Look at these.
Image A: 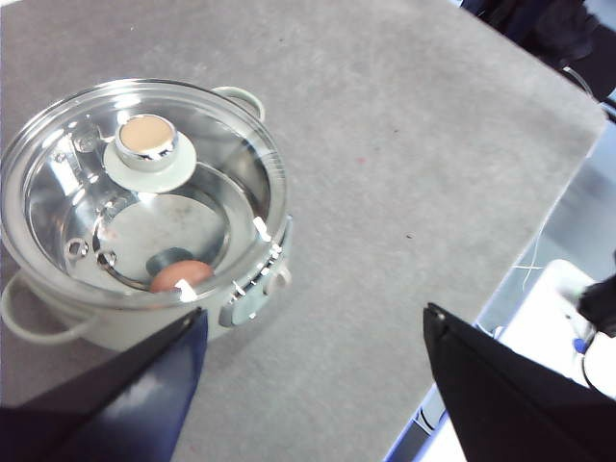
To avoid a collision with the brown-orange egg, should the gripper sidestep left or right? Right
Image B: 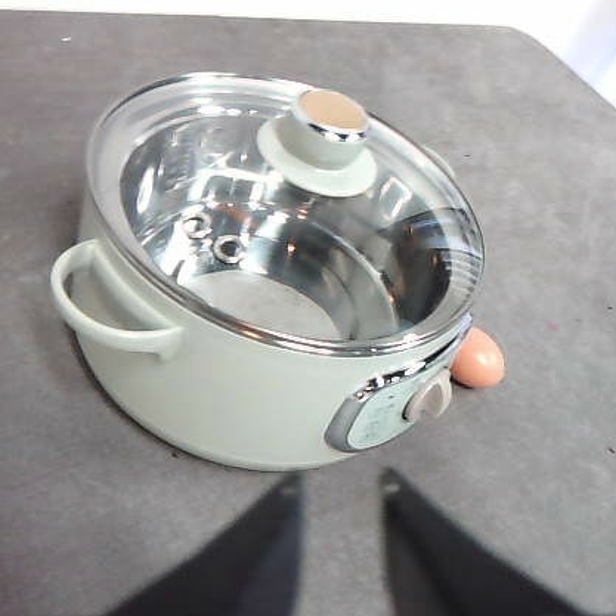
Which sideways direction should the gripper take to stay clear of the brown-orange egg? Left
